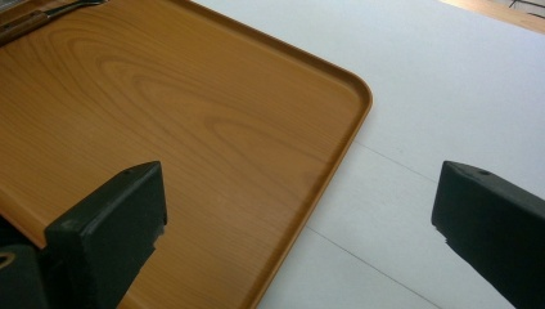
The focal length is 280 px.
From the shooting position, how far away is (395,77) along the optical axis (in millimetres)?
298

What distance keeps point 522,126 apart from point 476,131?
5.3 cm

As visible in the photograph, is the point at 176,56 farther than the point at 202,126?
Yes

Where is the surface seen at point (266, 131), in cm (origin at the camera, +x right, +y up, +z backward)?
(-0.4, 2.0, -24.4)

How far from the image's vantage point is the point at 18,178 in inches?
8.02

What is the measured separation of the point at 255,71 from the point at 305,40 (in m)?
0.08

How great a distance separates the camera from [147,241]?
7.9 centimetres

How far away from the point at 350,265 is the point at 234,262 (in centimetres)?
8.0

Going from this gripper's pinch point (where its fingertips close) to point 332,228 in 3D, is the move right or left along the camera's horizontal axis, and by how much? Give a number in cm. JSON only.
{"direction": "right", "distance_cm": 3.6}

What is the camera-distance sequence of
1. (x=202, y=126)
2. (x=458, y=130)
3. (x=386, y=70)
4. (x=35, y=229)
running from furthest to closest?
(x=386, y=70)
(x=458, y=130)
(x=202, y=126)
(x=35, y=229)

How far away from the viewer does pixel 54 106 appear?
0.24 metres

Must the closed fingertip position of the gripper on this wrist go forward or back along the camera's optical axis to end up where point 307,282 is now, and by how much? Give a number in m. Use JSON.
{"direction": "forward", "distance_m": 0.073}

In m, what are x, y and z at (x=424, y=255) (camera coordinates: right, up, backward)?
(0.112, -0.073, -0.202)

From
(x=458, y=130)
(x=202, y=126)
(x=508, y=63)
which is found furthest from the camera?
(x=508, y=63)

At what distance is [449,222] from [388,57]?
273 mm

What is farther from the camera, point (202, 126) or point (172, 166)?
point (202, 126)

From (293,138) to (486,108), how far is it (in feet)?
0.69

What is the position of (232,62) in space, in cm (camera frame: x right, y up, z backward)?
(-4.0, 9.5, -28.6)

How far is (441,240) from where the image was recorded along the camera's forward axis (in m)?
0.21

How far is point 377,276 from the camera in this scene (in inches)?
7.54

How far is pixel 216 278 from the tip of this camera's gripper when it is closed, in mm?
108

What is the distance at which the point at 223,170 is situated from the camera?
221mm

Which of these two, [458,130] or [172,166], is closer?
[172,166]

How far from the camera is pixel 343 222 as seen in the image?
20.9cm

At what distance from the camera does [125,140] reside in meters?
0.23

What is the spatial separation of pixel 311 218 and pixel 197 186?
9.0 centimetres

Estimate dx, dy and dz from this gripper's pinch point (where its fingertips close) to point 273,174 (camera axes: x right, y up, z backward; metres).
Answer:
(-0.008, -0.007, -0.111)
